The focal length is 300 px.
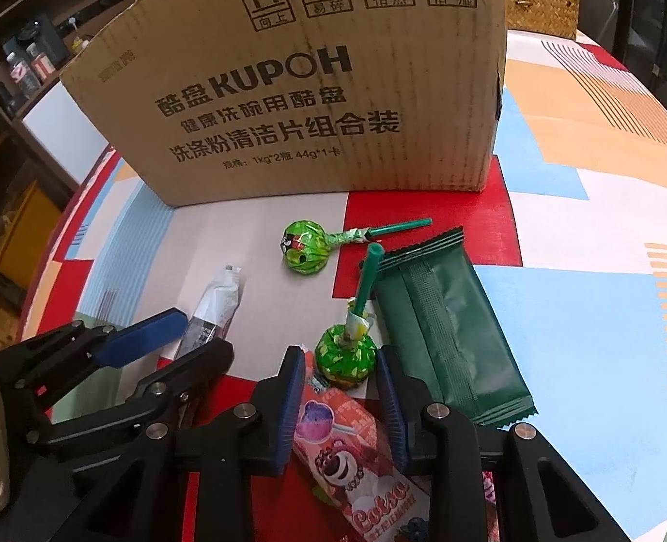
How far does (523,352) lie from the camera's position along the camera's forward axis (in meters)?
0.111

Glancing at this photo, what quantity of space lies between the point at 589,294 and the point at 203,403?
8.28 inches

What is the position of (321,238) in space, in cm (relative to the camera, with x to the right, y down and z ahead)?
(-0.6, -1.6, 14.4)

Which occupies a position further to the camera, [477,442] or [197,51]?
[197,51]

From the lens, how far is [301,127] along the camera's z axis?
0.430ft

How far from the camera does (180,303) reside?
17.1 centimetres

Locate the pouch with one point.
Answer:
[360, 464]

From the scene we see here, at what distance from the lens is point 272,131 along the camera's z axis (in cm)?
13.6

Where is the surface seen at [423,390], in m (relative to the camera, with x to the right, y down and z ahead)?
(0.028, 0.037, 0.086)

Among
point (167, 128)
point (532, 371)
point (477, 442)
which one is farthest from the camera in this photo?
point (167, 128)

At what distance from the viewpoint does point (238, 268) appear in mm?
171

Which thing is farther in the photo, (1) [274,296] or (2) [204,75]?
(1) [274,296]

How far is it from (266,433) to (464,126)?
0.139m

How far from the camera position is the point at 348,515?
0.074 meters

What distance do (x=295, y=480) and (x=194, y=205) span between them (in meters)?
0.199

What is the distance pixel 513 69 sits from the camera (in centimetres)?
21.5

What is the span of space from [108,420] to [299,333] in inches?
3.81

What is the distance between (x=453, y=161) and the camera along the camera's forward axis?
5.30 inches
